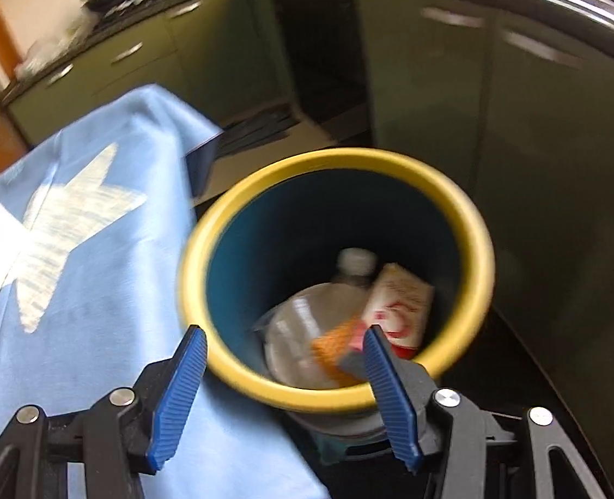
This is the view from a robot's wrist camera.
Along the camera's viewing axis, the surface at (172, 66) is 1.31 m out.
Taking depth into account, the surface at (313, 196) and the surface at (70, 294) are 0.24 m apart.
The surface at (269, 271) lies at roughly 0.36 m from the camera.
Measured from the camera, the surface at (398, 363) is 0.09 m away.
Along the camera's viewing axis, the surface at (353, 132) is 1.12 m out.
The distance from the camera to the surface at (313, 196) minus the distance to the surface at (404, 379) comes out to 0.25 m.
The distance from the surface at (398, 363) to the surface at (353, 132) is 1.13 m.
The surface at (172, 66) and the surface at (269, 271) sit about 1.43 m from each other.
